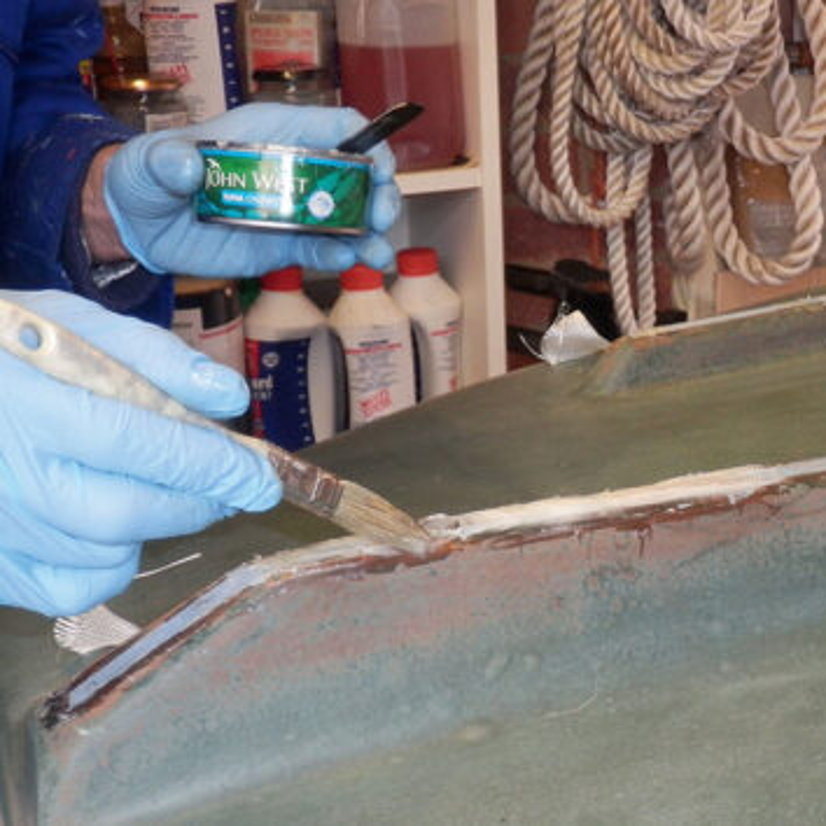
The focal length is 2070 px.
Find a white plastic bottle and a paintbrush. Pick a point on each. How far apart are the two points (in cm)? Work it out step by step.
White plastic bottle: pixel (290, 365), depth ≈ 153.5 cm
Paintbrush: pixel (145, 395), depth ≈ 90.0 cm
Offset in the image plane ≈ 4.8 cm
Depth offset = 153.5 − 90.0 = 63.5 cm
Straight-line distance = √(offset in the image plane² + depth offset²) = √(4.8² + 63.5²) = 63.7 cm
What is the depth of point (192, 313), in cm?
147.0
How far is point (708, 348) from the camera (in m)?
1.224
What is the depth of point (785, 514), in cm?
94.2
